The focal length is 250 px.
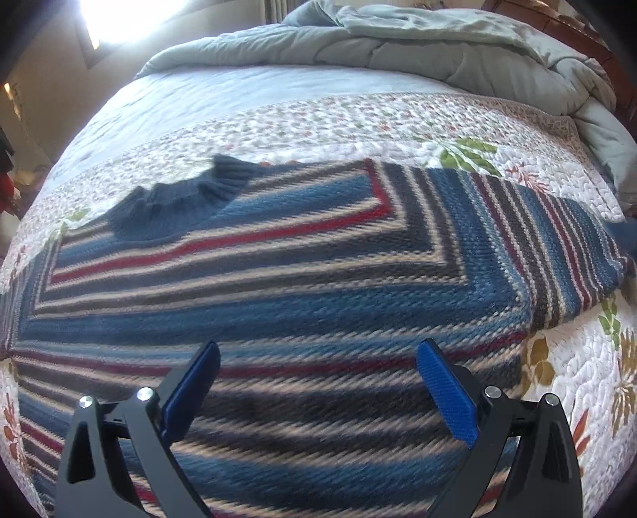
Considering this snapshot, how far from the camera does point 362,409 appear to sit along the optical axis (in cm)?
11.4

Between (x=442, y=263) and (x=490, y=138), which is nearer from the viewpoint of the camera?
(x=442, y=263)

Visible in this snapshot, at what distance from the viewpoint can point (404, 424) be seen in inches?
4.22

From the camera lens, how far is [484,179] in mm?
207

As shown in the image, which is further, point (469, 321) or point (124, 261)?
point (124, 261)

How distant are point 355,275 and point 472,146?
271 millimetres

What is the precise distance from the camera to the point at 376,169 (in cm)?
21.2

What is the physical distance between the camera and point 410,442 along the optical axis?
101mm

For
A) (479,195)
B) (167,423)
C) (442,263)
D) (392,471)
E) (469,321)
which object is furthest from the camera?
(479,195)

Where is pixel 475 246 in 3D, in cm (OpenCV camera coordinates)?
(12.2, -2.0, 16.2)

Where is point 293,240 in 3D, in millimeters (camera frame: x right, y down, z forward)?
(-19, -22, 176)

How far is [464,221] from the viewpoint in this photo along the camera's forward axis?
176 millimetres

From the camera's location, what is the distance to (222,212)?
0.655 ft

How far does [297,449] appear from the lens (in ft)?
0.343

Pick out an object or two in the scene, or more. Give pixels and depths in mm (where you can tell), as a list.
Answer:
- bunched grey-green duvet (438,48)
- bright window (116,15)
- small striped knit sweater (278,287): 157 mm
- floral white quilt (577,378)
- wooden headboard (613,59)

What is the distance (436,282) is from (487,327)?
0.152 ft

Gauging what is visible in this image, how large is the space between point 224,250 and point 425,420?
0.584 feet

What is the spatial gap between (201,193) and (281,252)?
12.1 centimetres
